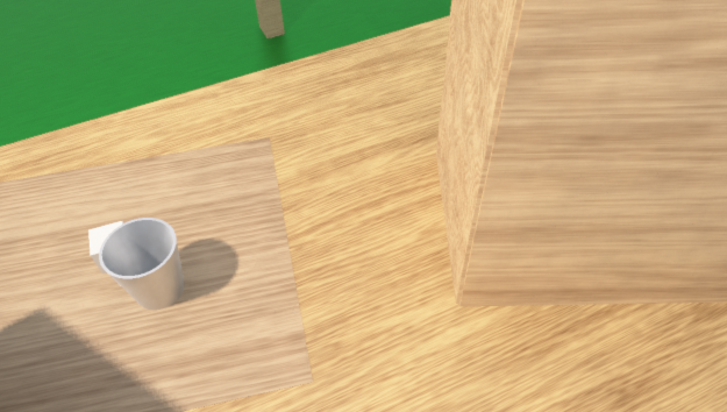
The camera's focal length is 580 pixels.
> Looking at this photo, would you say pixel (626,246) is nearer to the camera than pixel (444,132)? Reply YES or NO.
YES
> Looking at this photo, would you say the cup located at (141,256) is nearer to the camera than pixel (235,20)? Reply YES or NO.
YES
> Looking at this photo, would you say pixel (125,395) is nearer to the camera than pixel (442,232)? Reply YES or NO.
YES
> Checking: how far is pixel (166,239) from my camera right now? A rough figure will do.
About 24in.
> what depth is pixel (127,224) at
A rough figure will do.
Depth: 24in.
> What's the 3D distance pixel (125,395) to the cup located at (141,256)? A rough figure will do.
approx 6in
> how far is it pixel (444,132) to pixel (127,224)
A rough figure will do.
My estimate is 14in.
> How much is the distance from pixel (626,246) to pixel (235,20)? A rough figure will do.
About 75in, straight-line.
